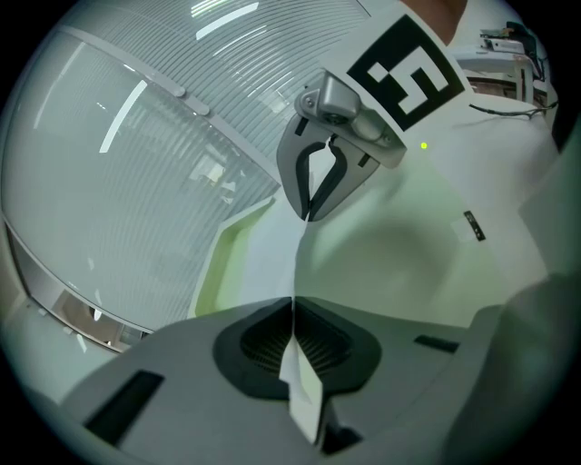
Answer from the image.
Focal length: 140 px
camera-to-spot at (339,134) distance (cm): 9.4
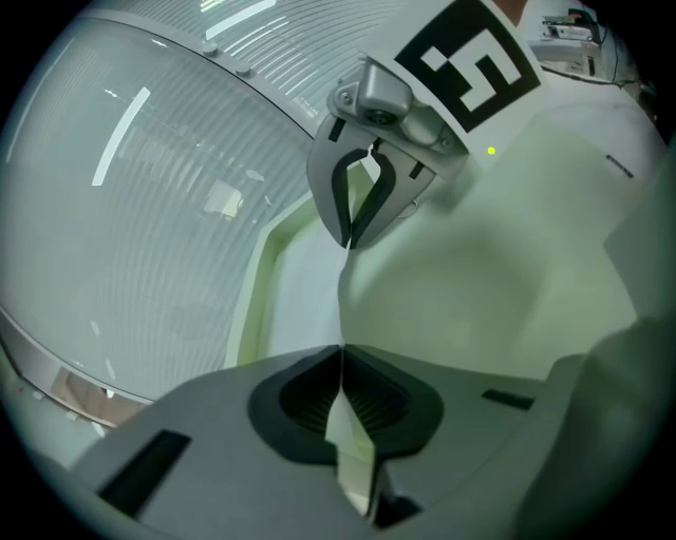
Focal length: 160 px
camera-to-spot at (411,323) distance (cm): 12.9
